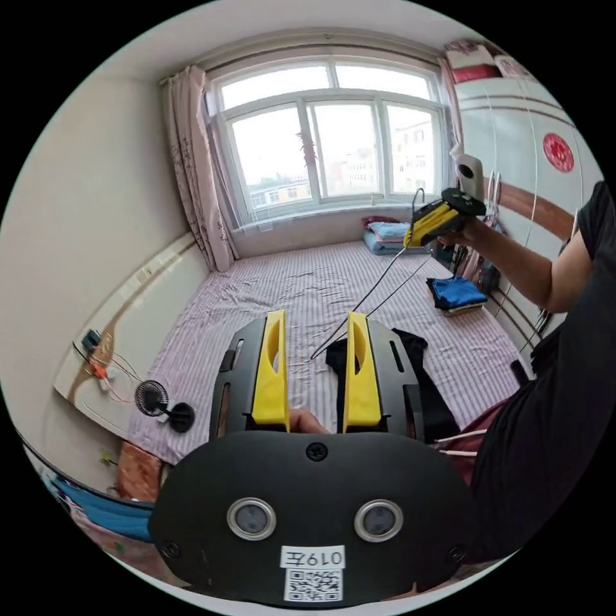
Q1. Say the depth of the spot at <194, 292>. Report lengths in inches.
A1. 69.3 in

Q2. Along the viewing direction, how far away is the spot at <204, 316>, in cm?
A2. 148.8 cm

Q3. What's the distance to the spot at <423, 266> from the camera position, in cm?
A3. 152.7 cm

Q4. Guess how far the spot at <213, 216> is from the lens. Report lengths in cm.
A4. 172.0 cm

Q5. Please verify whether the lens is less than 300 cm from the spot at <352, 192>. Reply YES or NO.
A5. YES

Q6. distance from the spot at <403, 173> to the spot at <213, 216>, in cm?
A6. 258.0 cm

